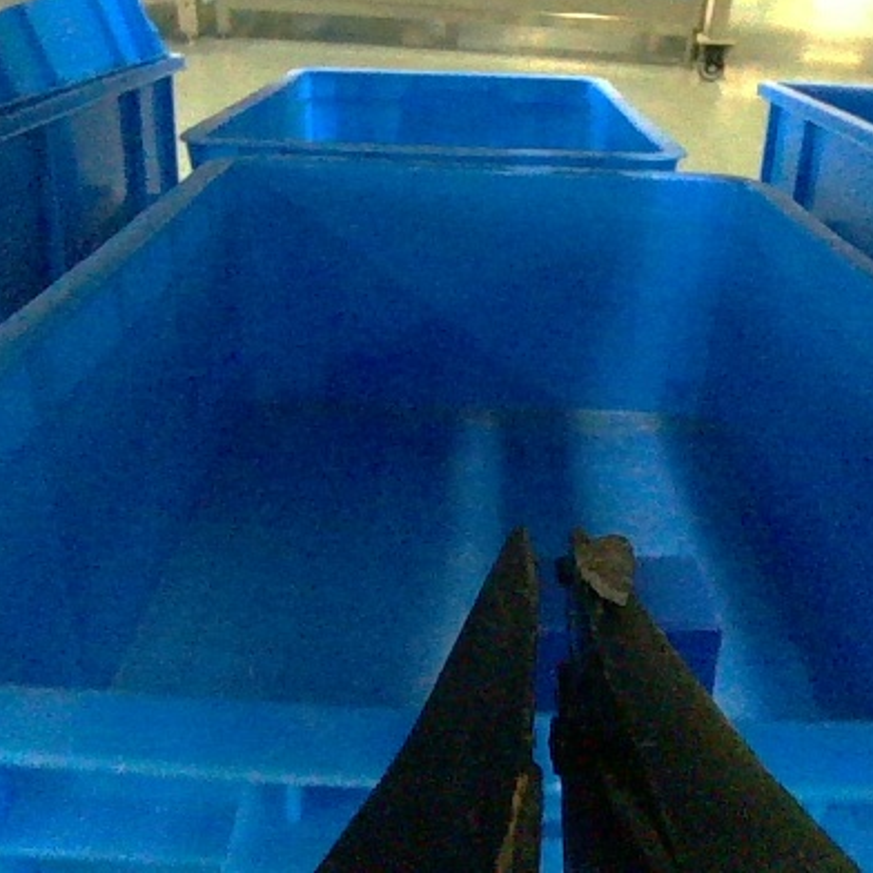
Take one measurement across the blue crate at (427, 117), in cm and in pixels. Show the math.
True span ≈ 32.5 cm
Edge pixels: (215, 117), (644, 119)
Apparent span = sqrt((644 - 215)^2 + (119 - 117)^2) = 429 px
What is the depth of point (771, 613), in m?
0.409
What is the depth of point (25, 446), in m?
0.264
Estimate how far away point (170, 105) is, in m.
0.891
